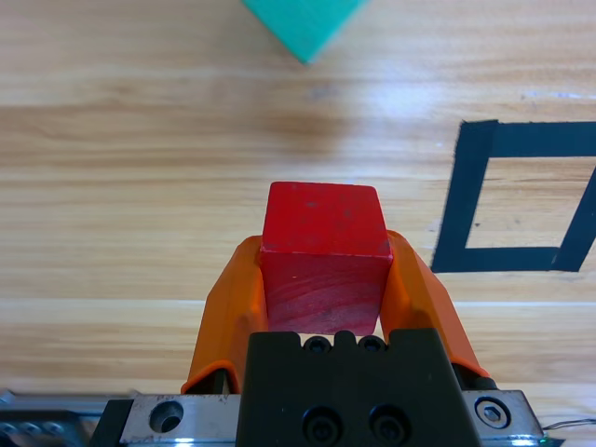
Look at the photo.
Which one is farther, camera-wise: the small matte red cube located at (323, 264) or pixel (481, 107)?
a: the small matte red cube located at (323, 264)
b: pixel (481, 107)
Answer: b
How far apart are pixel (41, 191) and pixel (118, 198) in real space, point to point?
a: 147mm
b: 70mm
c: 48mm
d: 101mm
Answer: c
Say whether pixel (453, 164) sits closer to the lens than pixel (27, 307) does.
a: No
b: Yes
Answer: b
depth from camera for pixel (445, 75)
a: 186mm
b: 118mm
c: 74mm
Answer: a
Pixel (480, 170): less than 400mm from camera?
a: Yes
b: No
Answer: a
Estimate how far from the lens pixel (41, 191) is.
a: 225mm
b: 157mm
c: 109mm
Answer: a
